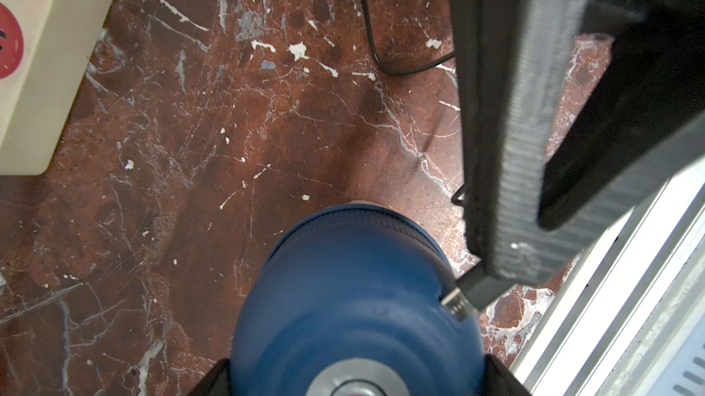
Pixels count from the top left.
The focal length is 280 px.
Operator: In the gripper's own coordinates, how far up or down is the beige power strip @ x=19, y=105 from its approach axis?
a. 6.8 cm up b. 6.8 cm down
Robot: a
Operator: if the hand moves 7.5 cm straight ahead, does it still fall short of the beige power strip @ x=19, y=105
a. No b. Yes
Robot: b
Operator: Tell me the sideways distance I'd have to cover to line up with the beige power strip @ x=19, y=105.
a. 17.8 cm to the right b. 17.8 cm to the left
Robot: b
